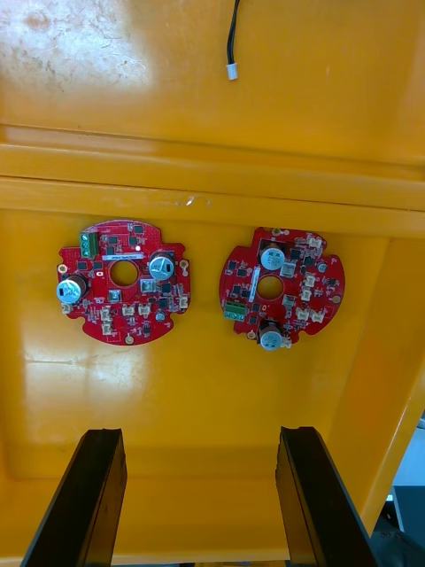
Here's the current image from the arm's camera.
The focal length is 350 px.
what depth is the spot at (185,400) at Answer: The camera is 30.1 centimeters from the spot at (185,400).
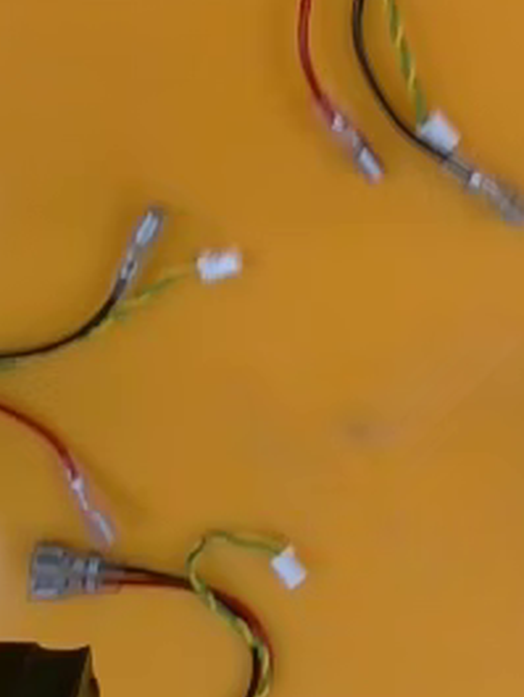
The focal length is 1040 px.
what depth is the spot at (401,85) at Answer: The camera is 20.7 centimeters from the spot at (401,85).
